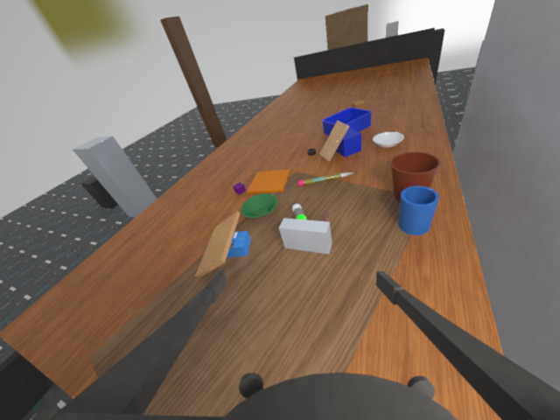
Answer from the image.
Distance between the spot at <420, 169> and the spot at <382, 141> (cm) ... 25 centimeters
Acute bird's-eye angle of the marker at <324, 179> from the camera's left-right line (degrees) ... 1°
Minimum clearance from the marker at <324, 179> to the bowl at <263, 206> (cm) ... 8 centimeters
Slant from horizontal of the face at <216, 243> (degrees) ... 29°
